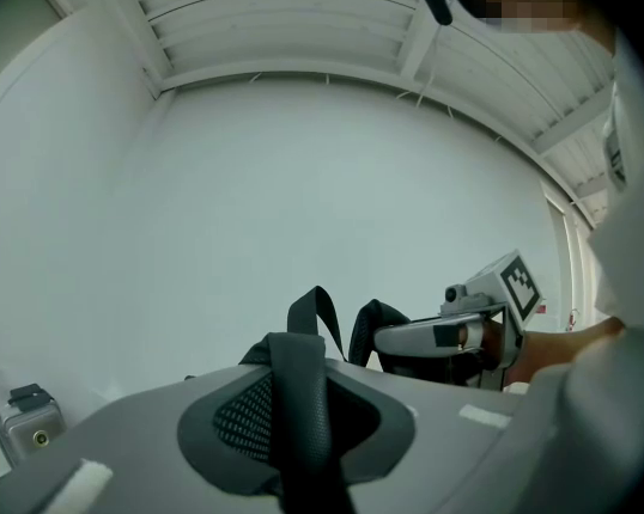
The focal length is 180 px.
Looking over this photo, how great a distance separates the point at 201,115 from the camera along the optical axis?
1003mm

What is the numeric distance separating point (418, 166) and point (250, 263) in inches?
47.69

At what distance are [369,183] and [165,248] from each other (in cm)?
120.3

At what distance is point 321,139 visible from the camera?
41.25 inches

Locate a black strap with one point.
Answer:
(302, 389)

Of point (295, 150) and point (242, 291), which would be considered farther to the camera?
point (295, 150)

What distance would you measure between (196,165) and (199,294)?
80.0cm

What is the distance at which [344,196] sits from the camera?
3.193 ft

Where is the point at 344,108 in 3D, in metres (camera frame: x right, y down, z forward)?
(0.190, -1.092, 1.144)

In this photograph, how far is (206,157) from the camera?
3.042 feet

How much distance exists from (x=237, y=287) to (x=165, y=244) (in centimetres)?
50.6

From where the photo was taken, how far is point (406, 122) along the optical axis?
1199mm

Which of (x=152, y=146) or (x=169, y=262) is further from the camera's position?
(x=152, y=146)

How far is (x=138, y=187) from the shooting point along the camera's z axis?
2.677 ft

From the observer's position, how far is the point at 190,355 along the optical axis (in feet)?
2.228

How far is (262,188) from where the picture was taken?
3.030 feet

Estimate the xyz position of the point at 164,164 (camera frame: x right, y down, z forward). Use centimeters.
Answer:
(-102.0, -65.6, 87.8)
